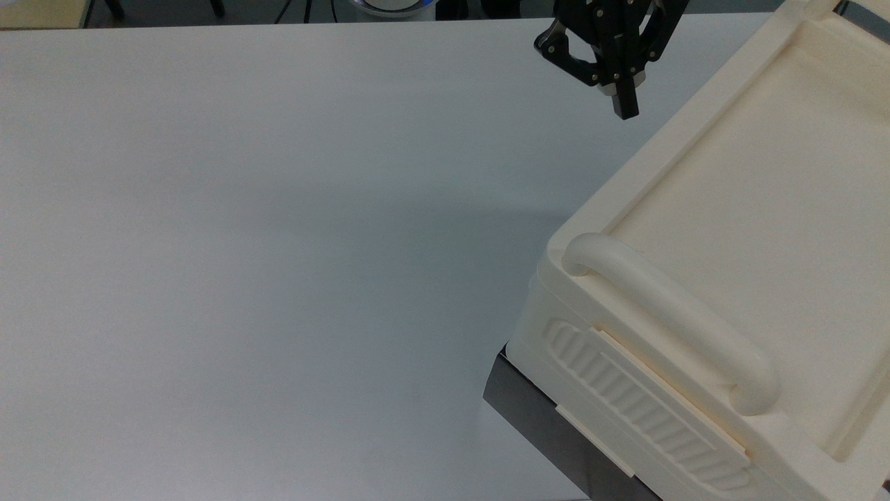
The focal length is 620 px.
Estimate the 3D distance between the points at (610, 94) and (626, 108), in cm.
1.9
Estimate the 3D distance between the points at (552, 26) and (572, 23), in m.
0.017
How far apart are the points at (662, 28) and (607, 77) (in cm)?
5.6
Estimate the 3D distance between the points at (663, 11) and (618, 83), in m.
0.064
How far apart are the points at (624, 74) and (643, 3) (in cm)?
5.9
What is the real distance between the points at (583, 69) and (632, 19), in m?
0.052
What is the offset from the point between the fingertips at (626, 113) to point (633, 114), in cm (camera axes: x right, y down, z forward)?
0.3, 0.3, -1.1
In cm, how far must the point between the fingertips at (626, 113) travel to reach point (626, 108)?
1.6
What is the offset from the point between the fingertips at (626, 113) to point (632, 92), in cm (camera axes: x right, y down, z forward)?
-0.2, -1.3, -2.2
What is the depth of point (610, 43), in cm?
49.9
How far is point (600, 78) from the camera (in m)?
0.525
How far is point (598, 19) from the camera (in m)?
0.485
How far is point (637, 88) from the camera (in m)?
0.535
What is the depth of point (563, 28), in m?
0.500
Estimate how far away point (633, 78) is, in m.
0.529
